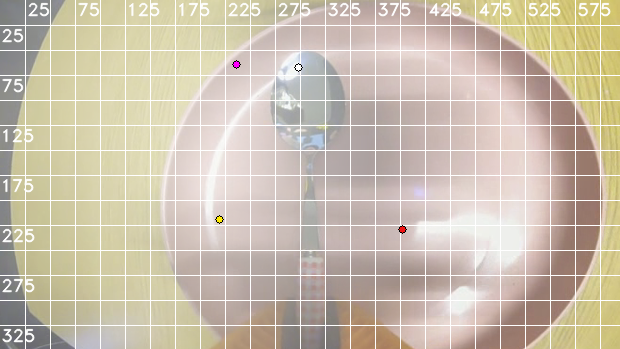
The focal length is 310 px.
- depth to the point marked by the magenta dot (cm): 14.1
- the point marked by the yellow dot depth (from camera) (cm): 15.5
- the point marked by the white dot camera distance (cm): 13.6
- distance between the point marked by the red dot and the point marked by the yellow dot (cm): 9.2
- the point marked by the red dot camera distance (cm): 13.7
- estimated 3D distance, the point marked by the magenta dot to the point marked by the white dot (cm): 3.2
